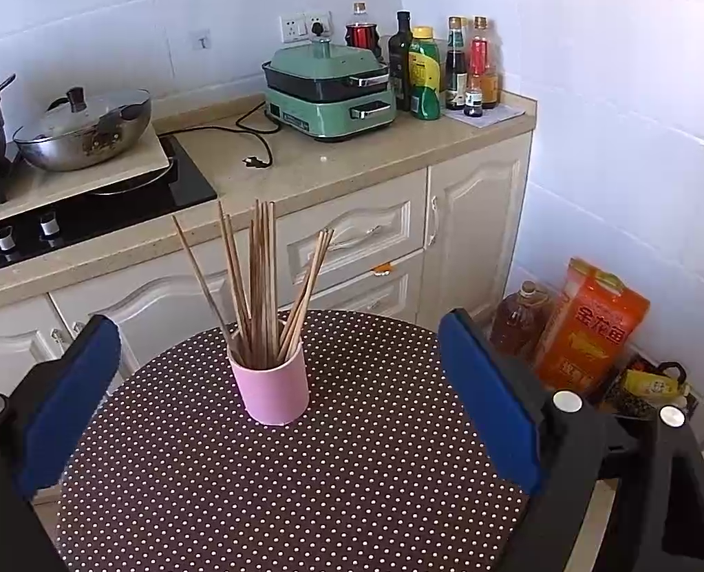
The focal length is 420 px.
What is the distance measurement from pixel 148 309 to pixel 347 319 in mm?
373

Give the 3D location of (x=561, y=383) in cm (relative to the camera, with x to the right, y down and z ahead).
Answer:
(63.9, 31.8, 115.7)

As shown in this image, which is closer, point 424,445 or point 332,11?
point 424,445

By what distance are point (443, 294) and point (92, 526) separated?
40.90 inches

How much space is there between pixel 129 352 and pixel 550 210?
3.683ft

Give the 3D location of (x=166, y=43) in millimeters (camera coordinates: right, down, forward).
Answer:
(-488, -641, 919)

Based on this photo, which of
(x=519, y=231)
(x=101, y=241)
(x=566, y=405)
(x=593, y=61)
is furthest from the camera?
(x=519, y=231)

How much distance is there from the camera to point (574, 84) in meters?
0.88

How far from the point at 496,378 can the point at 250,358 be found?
41.0cm

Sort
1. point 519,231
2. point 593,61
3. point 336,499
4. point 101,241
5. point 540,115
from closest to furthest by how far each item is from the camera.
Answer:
point 336,499 < point 101,241 < point 593,61 < point 540,115 < point 519,231

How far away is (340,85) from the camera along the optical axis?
2.709 ft

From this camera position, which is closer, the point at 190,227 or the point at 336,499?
the point at 336,499

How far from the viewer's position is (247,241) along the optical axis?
0.74m

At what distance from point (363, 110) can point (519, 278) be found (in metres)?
0.80

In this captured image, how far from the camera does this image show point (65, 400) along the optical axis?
0.08 metres

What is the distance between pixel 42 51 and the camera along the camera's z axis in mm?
743

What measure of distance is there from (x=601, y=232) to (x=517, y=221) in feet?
0.99

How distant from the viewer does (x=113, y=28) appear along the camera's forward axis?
2.682ft

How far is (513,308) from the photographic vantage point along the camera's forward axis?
1.23 meters

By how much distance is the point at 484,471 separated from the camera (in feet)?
1.41

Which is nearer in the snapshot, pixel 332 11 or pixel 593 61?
pixel 593 61

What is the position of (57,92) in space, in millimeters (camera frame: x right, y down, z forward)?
(-766, -482, 826)

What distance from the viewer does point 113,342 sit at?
4.08 inches
